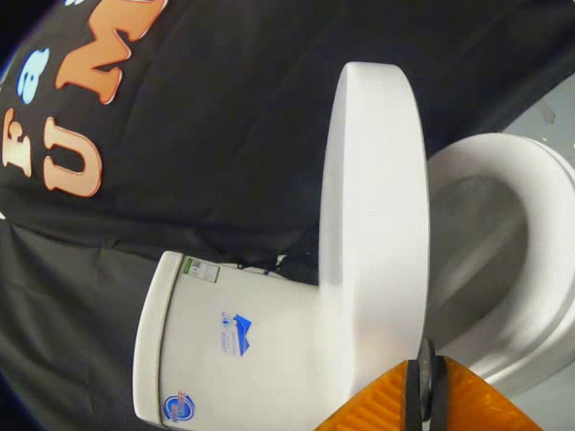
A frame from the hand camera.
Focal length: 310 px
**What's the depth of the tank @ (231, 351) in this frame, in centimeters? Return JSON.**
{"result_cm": 47.0}

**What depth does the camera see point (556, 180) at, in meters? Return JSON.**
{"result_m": 0.223}

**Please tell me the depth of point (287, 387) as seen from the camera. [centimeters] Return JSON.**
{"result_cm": 43.9}

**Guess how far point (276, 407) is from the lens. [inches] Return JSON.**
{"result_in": 15.9}

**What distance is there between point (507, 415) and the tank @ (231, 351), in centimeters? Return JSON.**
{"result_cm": 47.5}

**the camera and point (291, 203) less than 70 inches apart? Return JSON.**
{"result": true}

